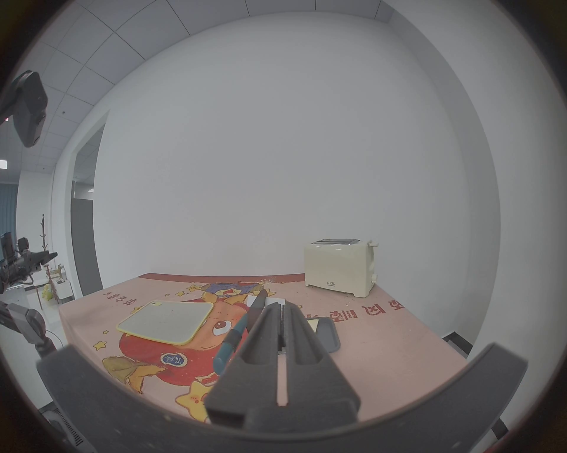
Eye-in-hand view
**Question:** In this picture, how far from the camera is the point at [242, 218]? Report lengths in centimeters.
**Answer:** 69.4 cm.

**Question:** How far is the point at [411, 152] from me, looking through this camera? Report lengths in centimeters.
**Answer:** 61.8 cm.

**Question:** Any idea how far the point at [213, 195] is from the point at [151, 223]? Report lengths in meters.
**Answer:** 0.461 m.

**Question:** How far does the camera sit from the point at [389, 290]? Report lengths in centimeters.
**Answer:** 64.2 cm.

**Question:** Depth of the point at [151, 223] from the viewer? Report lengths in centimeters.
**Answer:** 73.8 cm.

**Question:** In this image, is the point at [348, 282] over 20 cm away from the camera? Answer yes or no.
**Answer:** Yes.

